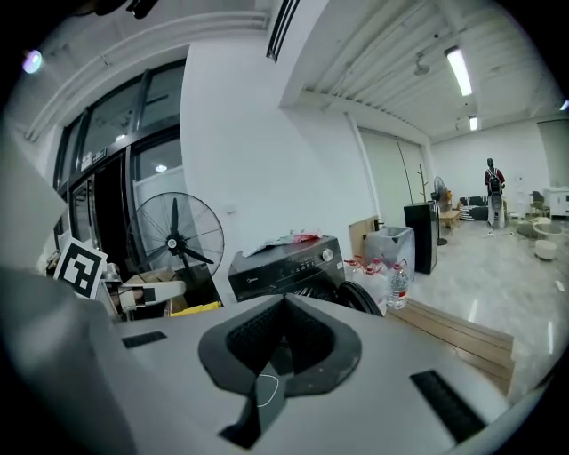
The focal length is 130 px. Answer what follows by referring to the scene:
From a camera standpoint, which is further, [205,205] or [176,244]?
[205,205]

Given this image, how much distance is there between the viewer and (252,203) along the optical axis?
4.150 ft

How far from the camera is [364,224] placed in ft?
5.578

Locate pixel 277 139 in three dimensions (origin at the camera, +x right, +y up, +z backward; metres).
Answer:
(-0.084, 0.978, -1.320)

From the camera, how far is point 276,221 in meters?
1.340

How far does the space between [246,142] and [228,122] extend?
1.066ft

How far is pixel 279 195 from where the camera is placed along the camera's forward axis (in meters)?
1.342

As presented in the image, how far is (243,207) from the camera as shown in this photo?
124.0 cm

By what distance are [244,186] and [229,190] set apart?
0.150 m

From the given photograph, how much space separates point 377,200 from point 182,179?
264.3cm

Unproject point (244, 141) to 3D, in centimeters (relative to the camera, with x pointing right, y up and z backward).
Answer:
(-42.5, 89.6, -120.9)

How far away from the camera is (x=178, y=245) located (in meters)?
0.818

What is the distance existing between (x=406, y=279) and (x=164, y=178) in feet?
9.446

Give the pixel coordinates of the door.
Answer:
(363, 298)

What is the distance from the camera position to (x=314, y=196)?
4.794ft

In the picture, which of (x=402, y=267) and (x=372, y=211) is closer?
(x=402, y=267)

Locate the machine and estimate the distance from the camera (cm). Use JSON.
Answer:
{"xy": [286, 259], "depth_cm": 60.5}

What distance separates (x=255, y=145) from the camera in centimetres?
124.7

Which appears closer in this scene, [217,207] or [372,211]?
[217,207]
